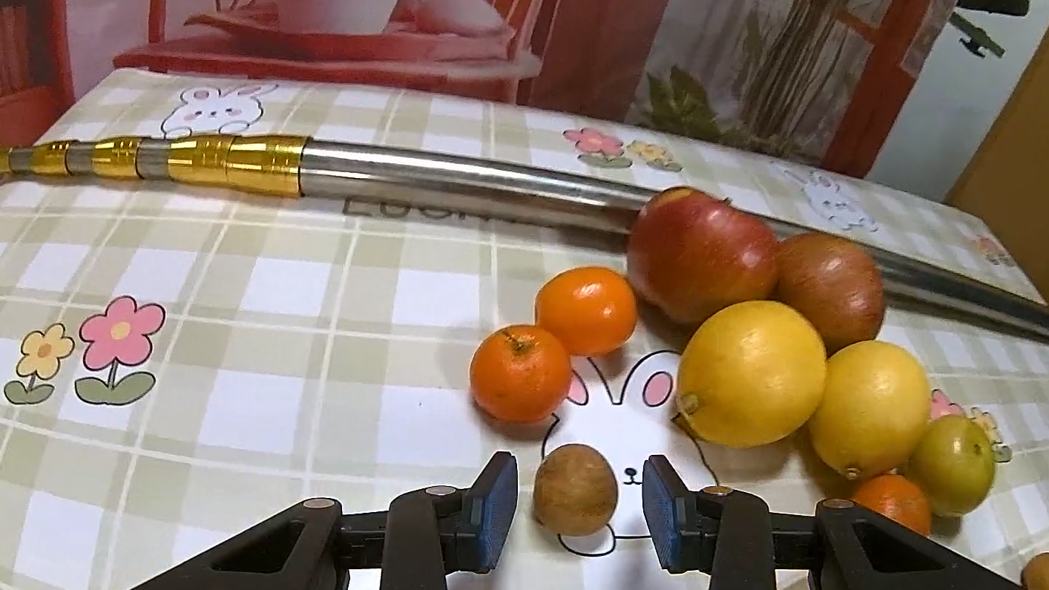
> Would the lens need a longer focus distance for the long metal telescopic rod at (469, 176) than for the small brown fruit at (576, 491)?
yes
> Relative to the long metal telescopic rod at (469, 176), does the small brown fruit at (576, 491) belong to the foreground or the background of the shot?
the foreground
